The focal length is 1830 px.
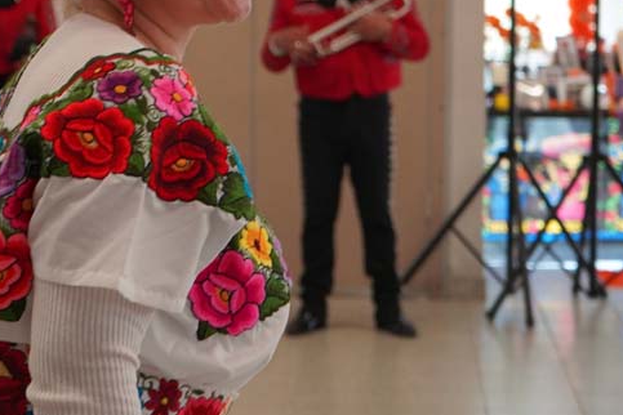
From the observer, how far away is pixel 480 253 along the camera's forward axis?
760 cm

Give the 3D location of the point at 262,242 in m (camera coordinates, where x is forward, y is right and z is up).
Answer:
(1.53, -0.04, -0.03)

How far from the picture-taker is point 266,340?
1.55 meters

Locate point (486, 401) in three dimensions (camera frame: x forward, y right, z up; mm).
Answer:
(5643, 530, -589)

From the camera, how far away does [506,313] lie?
726 centimetres

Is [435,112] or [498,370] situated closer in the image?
[498,370]

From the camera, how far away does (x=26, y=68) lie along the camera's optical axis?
1542 mm

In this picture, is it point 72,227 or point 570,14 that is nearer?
point 72,227

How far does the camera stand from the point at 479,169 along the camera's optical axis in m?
7.70

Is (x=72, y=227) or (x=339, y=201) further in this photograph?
(x=339, y=201)

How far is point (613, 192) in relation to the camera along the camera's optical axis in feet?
29.1

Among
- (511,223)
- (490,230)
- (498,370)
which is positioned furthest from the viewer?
(490,230)

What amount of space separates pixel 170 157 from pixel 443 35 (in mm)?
6275

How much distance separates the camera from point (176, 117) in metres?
1.40

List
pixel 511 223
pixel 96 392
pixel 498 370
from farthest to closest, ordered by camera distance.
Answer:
1. pixel 511 223
2. pixel 498 370
3. pixel 96 392

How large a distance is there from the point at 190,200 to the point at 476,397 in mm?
4402

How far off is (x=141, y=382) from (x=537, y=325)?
18.4 ft

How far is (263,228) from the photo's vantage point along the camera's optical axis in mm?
1554

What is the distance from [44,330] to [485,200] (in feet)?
22.8

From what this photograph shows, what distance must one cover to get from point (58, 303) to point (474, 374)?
188 inches

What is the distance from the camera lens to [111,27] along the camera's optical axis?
153cm

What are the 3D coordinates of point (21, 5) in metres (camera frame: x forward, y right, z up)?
(6.97, -1.12, 0.78)

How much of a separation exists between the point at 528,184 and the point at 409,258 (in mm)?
1470
